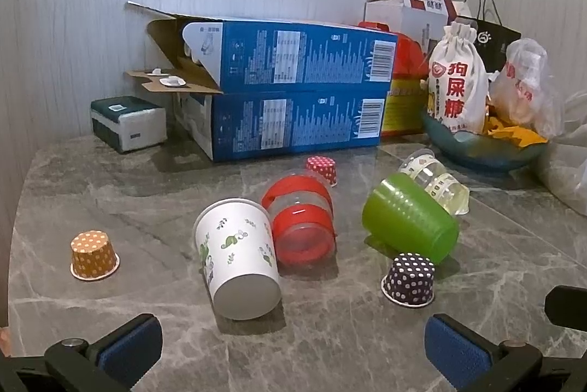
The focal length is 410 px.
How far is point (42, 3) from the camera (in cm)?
52.2
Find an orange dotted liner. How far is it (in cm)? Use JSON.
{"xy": [93, 256], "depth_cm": 32.6}
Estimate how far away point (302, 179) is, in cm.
37.9
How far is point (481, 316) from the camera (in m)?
0.33
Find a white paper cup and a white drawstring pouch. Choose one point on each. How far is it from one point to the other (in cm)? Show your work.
White paper cup: pixel (238, 258), depth ≈ 29.1 cm
White drawstring pouch: pixel (457, 80), depth ≈ 58.2 cm
Difference across the image ≈ 39.3 cm
Depth difference = 58.2 - 29.1 = 29.1 cm
Straight-line distance = √(difference across the image² + depth difference²) = √(39.3² + 29.1²) = 48.9 cm
